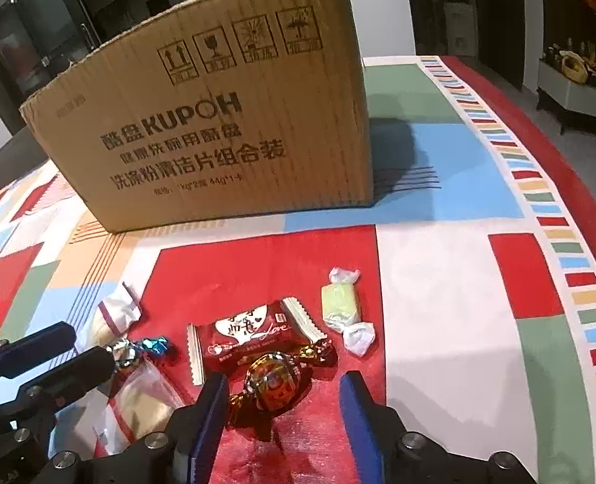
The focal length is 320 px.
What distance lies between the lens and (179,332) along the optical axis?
177 mm

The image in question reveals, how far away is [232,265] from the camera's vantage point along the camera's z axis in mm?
205

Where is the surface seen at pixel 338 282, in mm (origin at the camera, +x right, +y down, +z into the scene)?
(21, 21, 166)

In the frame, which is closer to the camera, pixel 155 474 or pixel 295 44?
pixel 155 474

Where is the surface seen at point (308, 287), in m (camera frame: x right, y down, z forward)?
(0.006, 0.025, 0.180)

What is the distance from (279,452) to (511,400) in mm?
110

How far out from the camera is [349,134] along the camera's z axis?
17.1 cm

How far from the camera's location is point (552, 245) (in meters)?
0.160

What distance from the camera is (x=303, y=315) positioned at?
16.1 cm

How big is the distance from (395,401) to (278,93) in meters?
0.159

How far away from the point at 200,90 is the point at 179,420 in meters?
0.156

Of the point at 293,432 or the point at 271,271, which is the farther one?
the point at 271,271

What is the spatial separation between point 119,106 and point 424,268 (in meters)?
0.203

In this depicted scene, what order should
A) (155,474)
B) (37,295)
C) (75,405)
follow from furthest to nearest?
(37,295)
(75,405)
(155,474)

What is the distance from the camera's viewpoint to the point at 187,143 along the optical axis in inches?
7.30

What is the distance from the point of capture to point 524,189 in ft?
0.647

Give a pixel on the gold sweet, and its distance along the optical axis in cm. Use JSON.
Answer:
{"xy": [274, 387], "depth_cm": 12.8}

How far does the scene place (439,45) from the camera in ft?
8.420
